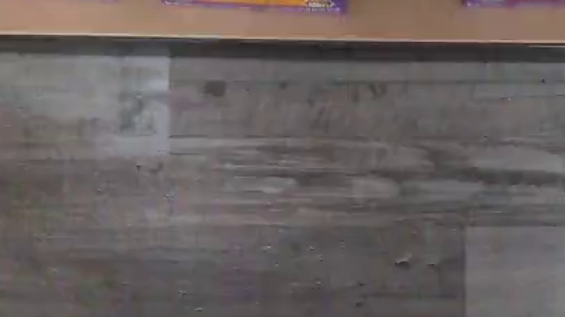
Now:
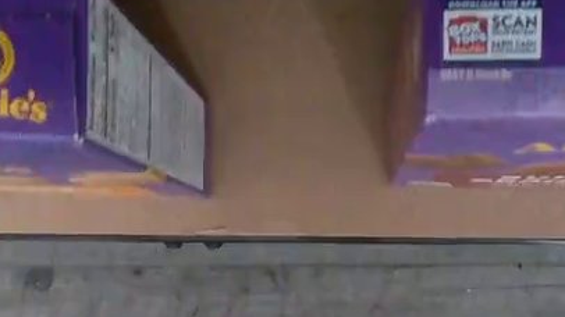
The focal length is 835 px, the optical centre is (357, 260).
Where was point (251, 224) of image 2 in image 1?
[372, 32]
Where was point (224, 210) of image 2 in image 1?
[355, 23]
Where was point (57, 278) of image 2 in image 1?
[228, 89]
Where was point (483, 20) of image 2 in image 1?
out of view
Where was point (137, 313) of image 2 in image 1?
[281, 114]
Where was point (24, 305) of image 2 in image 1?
[205, 107]
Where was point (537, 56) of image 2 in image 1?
out of view
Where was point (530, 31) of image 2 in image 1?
out of view
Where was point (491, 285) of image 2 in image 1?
[524, 95]
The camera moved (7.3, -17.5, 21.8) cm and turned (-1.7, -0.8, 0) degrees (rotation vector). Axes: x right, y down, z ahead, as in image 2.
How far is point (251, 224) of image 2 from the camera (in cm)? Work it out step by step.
In image 1: (372, 32)
Lens distortion: small
Without the rotation = (372, 32) rotated by (1.7, 0.8, 0) degrees = (384, 5)
Shift in y = 5 − 224 = -219 px
Pixels from centre = 5 − 260 = -255 px
Depth = (focal length × move down − pixels from centre × move ahead) / shift = (835 × (-17.5) − (-255) × 21.8) / (-219) = (-14612.5 − (-5559)) / (-219) = -9053.5 / (-219) = 41.3 cm
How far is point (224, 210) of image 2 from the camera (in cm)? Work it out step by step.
In image 1: (355, 23)
Lens distortion: small
Without the rotation = (355, 23) rotated by (1.7, 0.8, 0) degrees = (367, -4)
Shift in y = -4 − 210 = -214 px
Pixels from centre = -4 − 260 = -264 px
Depth = (focal length × move down − pixels from centre × move ahead) / shift = (835 × (-17.5) − (-264) × 21.8) / (-214) = (-14612.5 − (-5755.2)) / (-214) = -8857.3 / (-214) = 41.4 cm
